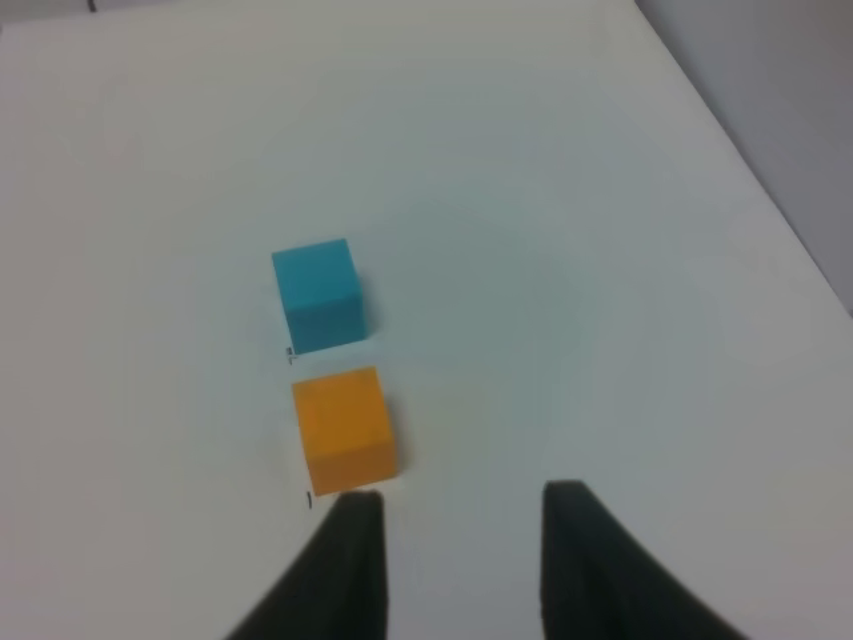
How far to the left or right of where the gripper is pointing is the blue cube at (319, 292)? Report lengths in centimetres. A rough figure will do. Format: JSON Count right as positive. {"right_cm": -5}
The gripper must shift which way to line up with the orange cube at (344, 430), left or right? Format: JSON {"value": "left"}
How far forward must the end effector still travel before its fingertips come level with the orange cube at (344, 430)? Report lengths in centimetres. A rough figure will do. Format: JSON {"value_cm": 22}
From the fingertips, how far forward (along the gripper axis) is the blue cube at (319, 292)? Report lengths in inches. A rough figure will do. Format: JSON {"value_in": 12}
